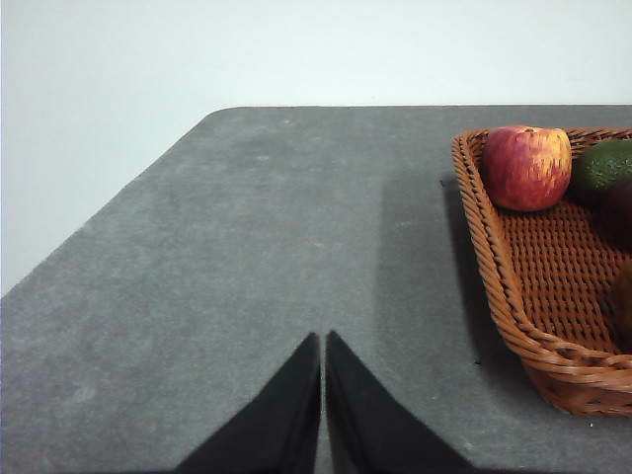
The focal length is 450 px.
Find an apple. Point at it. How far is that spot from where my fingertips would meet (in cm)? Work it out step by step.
Where the fingertips would meet: pixel (327, 345), depth ≈ 12.3 cm
Apple: pixel (525, 162), depth ≈ 35.0 cm
Ahead = object depth − fingertip depth = 35.0 − 12.3 = 22.7 cm
Right of the fingertips ≈ 15.6 cm
Down from the fingertips ≈ -8.8 cm
Total distance = √(ahead² + right² + down²) = √(22.7² + 15.6² + (-8.8)²) = 28.9 cm
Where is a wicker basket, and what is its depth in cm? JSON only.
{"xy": [547, 269], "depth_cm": 31.9}
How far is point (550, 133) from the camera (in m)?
0.355
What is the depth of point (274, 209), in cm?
43.3
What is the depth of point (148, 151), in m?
0.789
